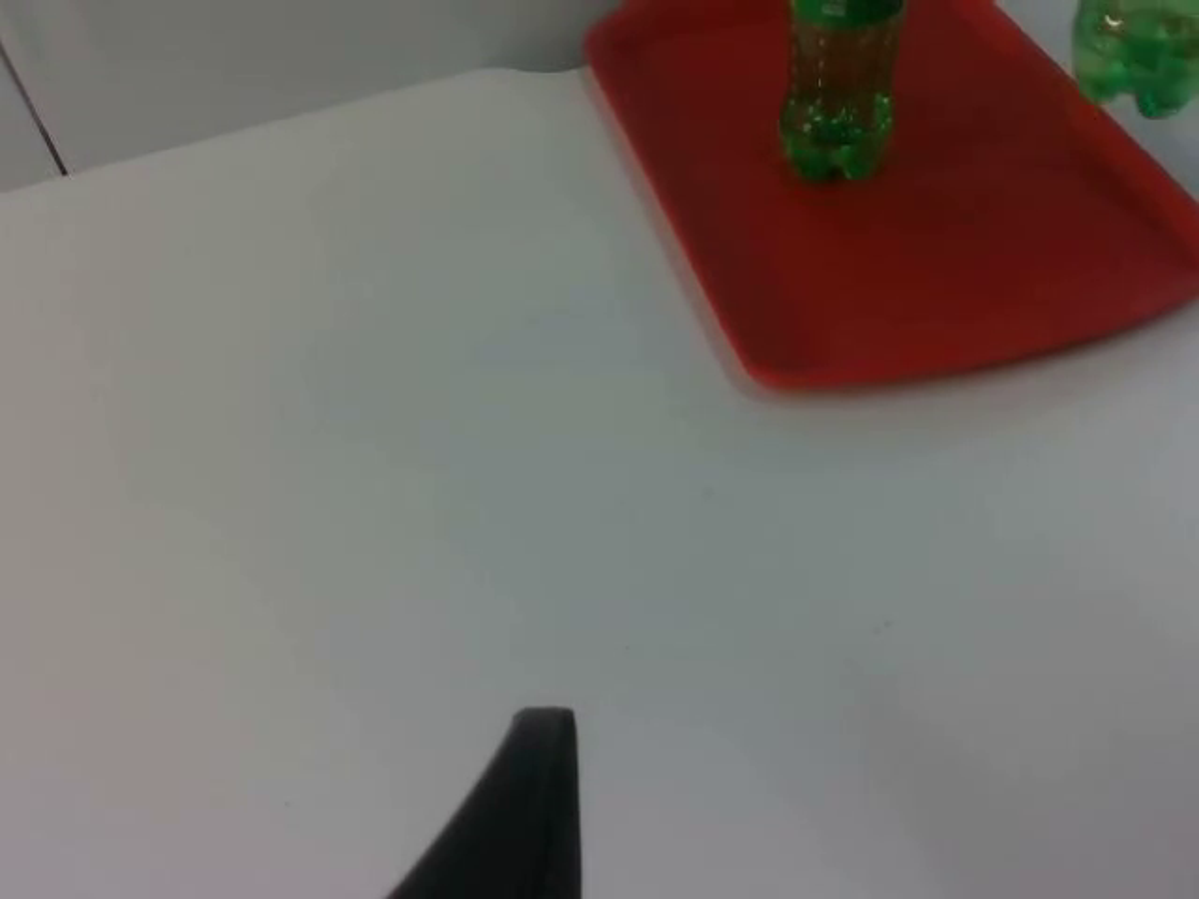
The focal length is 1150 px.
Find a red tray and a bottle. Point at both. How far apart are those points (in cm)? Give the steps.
Red tray: at (1014, 233), depth ≈ 60.7 cm
Bottle: at (838, 111), depth ≈ 61.1 cm
Offset in the image plane ≈ 11.2 cm
Depth offset = 61.1 − 60.7 = 0.4 cm
Total distance = √(offset in the image plane² + depth offset²) = √(11.2² + 0.4²) = 11.2 cm
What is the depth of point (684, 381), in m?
0.557
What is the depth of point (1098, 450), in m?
0.513
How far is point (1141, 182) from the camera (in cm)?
62.1
